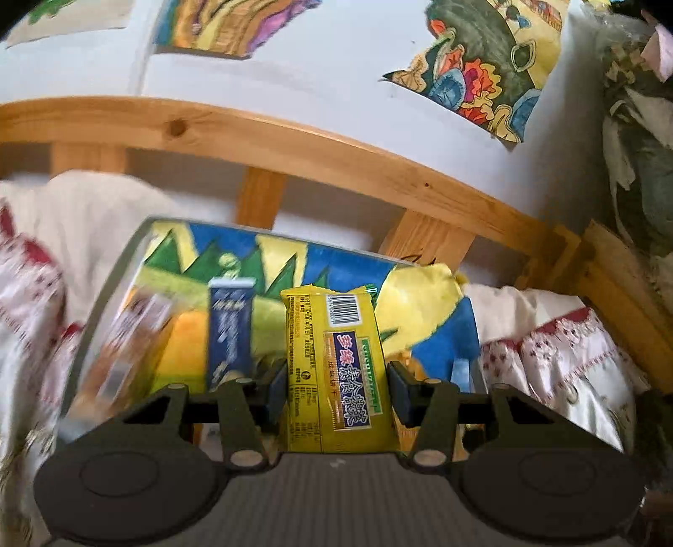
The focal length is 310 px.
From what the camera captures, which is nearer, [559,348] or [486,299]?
[559,348]

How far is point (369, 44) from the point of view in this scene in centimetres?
28.9

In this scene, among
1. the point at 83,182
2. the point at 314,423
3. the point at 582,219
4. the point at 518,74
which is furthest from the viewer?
the point at 582,219

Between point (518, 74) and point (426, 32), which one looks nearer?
point (426, 32)

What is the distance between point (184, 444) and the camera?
0.06m

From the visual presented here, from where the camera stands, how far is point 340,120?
0.35 m

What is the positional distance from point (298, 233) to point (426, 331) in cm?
19.0

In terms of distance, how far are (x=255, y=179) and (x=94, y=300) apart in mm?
209

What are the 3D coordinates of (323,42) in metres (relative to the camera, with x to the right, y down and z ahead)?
(-0.018, -0.294, 0.281)

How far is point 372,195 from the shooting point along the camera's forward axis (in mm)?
342

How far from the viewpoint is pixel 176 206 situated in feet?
0.99

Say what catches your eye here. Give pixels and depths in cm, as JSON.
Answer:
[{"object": "blurred brown packet", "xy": [126, 345], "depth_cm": 18.7}, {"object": "yellow snack packet", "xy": [335, 366], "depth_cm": 14.7}, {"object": "cream pillow", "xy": [93, 202], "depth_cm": 24.0}, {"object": "wooden headboard rail", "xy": [295, 143], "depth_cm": 29.2}, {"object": "dark blue bar", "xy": [229, 328], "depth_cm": 25.4}, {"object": "grey tray", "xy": [105, 295], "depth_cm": 21.9}]

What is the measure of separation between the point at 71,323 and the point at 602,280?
731mm

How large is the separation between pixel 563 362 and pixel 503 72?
15.54 inches

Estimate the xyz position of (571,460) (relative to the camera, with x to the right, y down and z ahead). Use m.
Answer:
(0.051, 0.037, 0.047)

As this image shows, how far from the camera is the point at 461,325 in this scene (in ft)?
1.03

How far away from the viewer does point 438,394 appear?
92mm

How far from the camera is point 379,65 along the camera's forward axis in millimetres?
308
